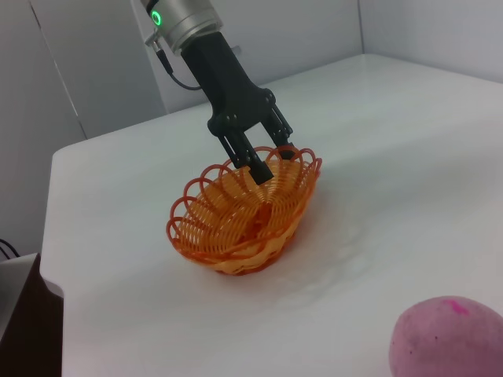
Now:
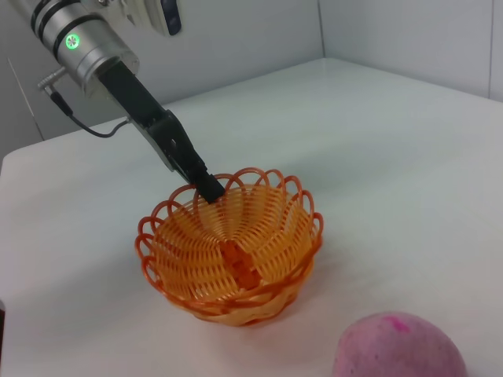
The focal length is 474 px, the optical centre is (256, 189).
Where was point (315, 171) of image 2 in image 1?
[359, 165]
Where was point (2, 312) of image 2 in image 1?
[61, 299]
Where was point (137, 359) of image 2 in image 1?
[193, 340]
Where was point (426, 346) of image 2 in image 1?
[486, 329]
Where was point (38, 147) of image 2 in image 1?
[85, 144]
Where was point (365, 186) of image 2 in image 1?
[411, 179]
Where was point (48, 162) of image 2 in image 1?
[96, 158]
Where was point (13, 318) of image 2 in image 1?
[72, 302]
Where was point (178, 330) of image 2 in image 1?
[231, 314]
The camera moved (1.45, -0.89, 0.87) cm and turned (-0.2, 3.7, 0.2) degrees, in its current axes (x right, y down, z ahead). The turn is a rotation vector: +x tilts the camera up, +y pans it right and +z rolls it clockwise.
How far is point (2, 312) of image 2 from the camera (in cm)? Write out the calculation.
Match in image 1: (61, 299)
Lens distortion: small
With the camera's turn undone = (61, 299) rotated by (0.2, -3.7, -0.2) degrees = (25, 301)
Parallax in x = 25 - 2 = 23 px
Pixels from centre = 25 - 256 = -231 px
Depth = (focal length * move right - pixels from centre * move ahead) / parallax = (474 * 1.45 - (-231) * 0.87) / 23 = (687.3 - (-200.97)) / 23 = 888.27 / 23 = 38.6 cm
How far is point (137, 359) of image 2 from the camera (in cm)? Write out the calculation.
Match in image 1: (193, 340)
Lens distortion: small
With the camera's turn undone = (193, 340) rotated by (0.2, -3.7, -0.2) degrees = (162, 340)
Parallax in x = 162 - 137 = 25 px
Pixels from centre = 162 - 256 = -94 px
Depth = (focal length * move right - pixels from centre * move ahead) / parallax = (474 * 1.45 - (-94) * 0.87) / 25 = (687.3 - (-81.78)) / 25 = 769.08 / 25 = 30.8 cm
